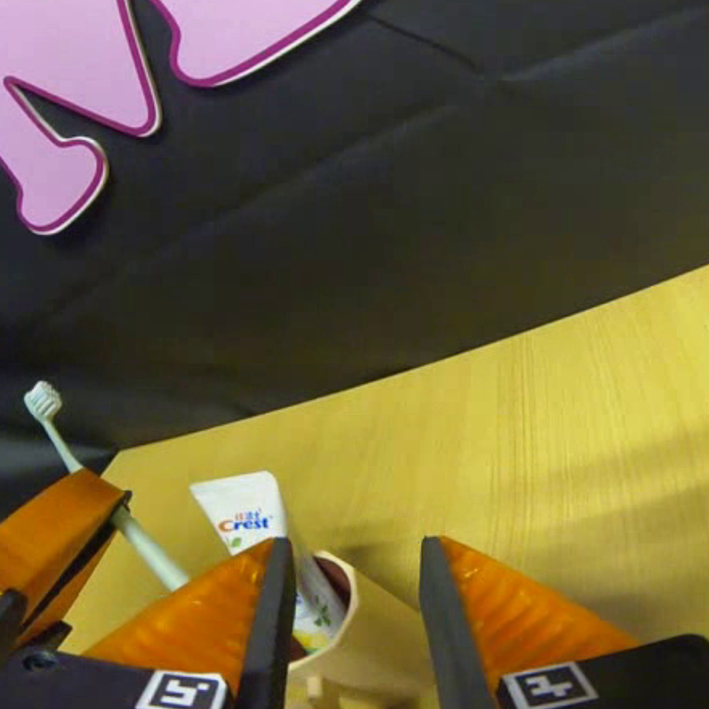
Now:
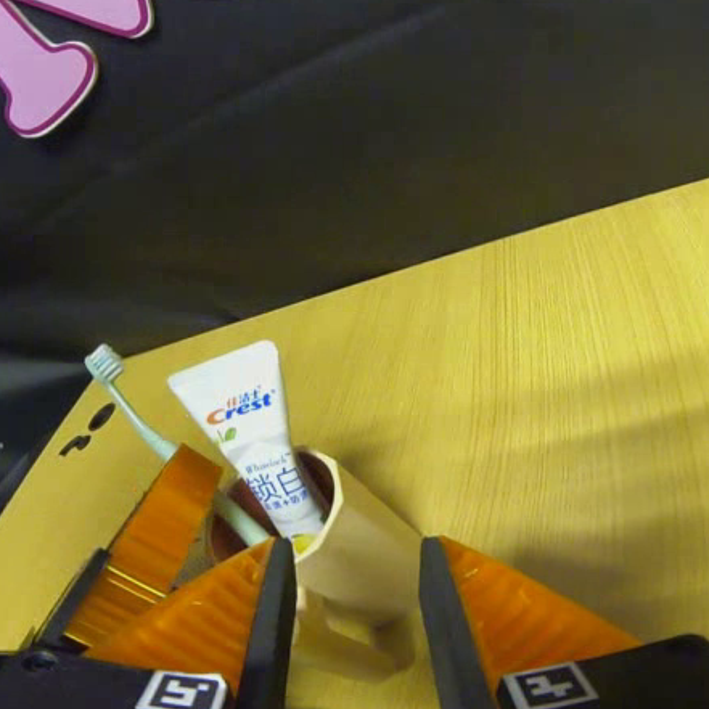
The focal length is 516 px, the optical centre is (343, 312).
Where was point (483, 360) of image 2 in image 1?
[504, 461]
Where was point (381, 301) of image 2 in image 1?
[400, 397]
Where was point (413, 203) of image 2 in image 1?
[429, 299]
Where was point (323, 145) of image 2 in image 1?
[337, 245]
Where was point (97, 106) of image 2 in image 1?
[108, 206]
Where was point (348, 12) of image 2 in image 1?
[356, 109]
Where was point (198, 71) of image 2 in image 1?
[208, 171]
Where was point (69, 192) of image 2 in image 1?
[84, 286]
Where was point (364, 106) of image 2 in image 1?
[376, 206]
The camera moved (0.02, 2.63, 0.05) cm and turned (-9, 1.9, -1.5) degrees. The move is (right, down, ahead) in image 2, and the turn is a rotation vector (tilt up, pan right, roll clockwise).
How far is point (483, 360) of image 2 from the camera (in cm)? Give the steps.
In image 1: (504, 461)
Lens distortion: too large to triangulate
Estimated depth ≈ 33.4 cm
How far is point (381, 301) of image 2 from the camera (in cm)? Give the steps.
In image 1: (400, 397)
Lens distortion: too large to triangulate
Estimated depth ≈ 46.8 cm
